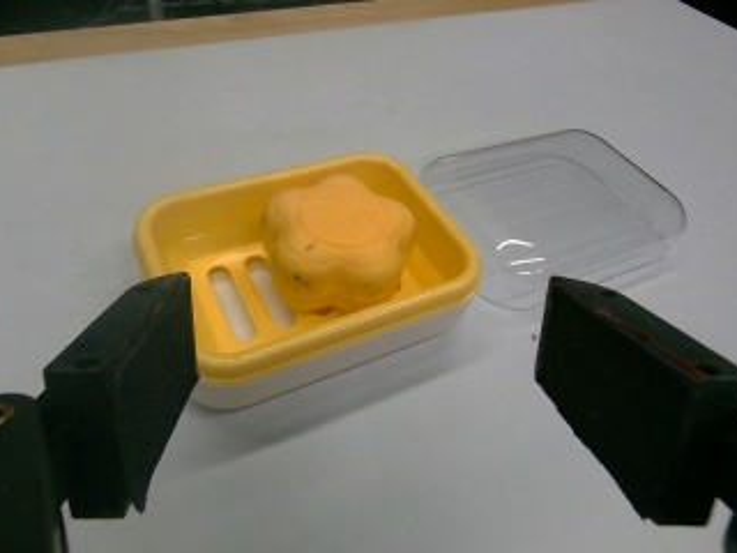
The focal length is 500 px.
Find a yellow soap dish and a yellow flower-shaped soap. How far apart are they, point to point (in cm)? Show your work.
Yellow soap dish: pixel (272, 349), depth ≈ 17.0 cm
Yellow flower-shaped soap: pixel (339, 229), depth ≈ 19.6 cm
Gap in the image plane ≈ 4.9 cm
Depth gap = 19.6 - 17.0 = 2.6 cm
Straight-line distance = sqrt(gap in the image plane^2 + depth gap^2) = sqrt(4.9^2 + 2.6^2) = 5.5 cm
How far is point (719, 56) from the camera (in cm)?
45.1
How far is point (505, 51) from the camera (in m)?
0.42
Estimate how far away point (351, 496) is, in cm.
17.6
